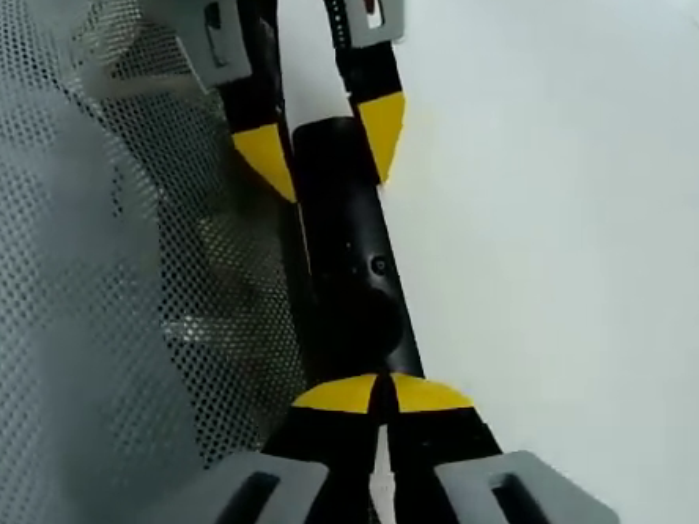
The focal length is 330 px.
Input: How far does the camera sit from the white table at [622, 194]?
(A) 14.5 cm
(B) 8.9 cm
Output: A
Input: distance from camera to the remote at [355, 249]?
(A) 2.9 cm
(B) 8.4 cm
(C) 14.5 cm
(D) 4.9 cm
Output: C
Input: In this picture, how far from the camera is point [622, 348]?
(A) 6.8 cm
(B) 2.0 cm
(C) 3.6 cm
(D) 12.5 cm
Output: D
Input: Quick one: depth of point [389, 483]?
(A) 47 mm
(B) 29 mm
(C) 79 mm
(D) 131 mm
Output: D
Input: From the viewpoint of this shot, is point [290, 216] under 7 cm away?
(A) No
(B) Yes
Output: A
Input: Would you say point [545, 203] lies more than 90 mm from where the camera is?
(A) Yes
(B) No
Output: A
